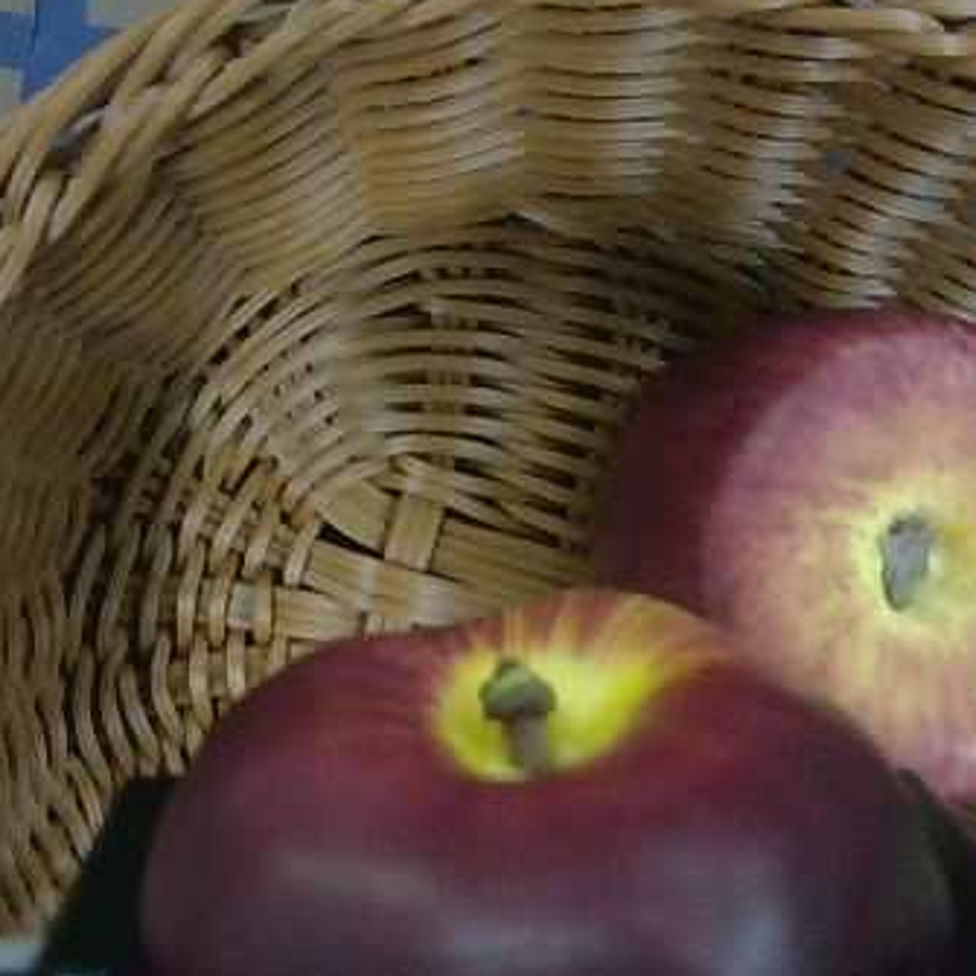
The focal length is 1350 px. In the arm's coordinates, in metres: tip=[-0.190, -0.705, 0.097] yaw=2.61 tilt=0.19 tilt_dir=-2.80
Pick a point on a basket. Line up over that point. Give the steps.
Basket: pixel (249, 365)
Where the gripper would land: (515, 829)
Gap right in the picture ≈ -0.031 m
Gap up in the picture ≈ 0.057 m
Picture right, in the arm's axes = (cos(yaw), sin(yaw)) = (cos(2.61), sin(2.61)) = (-0.862, 0.507)
Picture up, in the arm's axes = (-sin(yaw), cos(yaw)) = (-0.507, -0.862)
Move = gap right × picture right + gap up × picture up = -0.031 × (-0.862, 0.507) + 0.057 × (-0.507, -0.862) = (-0.002, -0.065) m
Goal = tip + move = (-0.190, -0.705) + (-0.002, -0.065) = (-0.192, -0.770) m
Distance to move = √((-0.002)² + (-0.065)²) = 0.065 m
Lined up before moving (within 0.02 m)? 0.065 ≥ 0.02, so no
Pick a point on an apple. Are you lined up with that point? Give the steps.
Apple: pixel (878, 490)
Where the gripper would land: (515, 829)
Gap right in the picture ≈ 0.055 m
Gap up in the picture ≈ 0.037 m
Picture right, in the arm's axes = (cos(yaw), sin(yaw)) = (cos(2.61), sin(2.61)) = (-0.862, 0.507)
Picture up, in the arm's axes = (-sin(yaw), cos(yaw)) = (-0.507, -0.862)
Move = gap right × picture right + gap up × picture up = 0.055 × (-0.862, 0.507) + 0.037 × (-0.507, -0.862) = (-0.066, -0.004) m
Goal = tip + move = (-0.190, -0.705) + (-0.066, -0.004) = (-0.256, -0.709) m
Distance to move = √((-0.066)² + (-0.004)²) = 0.066 m
Lined up (within 0.02 m)? 0.066 ≥ 0.02, so no
